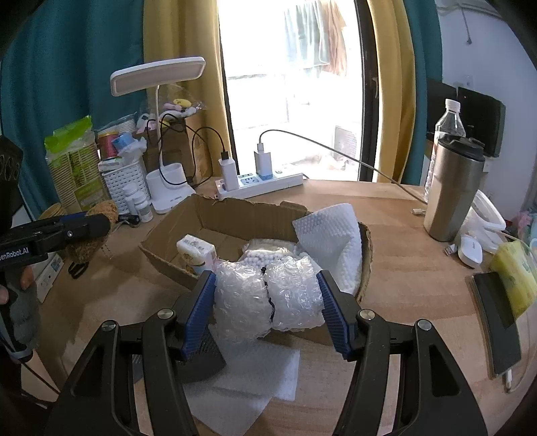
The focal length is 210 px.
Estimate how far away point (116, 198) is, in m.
0.39
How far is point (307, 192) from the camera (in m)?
0.43
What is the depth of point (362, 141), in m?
1.07
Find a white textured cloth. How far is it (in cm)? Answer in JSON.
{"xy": [329, 233], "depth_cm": 22.2}
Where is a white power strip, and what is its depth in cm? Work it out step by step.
Pixel: (252, 185)
Edges: (217, 191), (302, 174)
Size in pixels = sqrt((302 - 217)^2 + (191 - 174)^2) = 87 px
Real size: about 18.7 cm
Depth = focal length * real size / size in pixels = 210 * 18.7 / 87 = 45.1 cm
